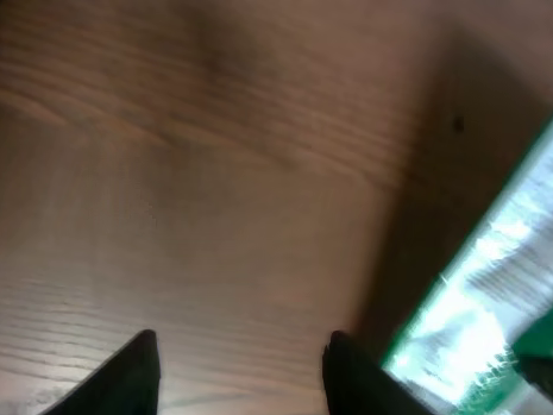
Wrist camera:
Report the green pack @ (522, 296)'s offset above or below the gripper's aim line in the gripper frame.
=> 8.2 centimetres down.
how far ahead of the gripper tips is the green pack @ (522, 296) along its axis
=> 12.6 centimetres.
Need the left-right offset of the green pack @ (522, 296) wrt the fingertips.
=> 18.2 centimetres to the right.
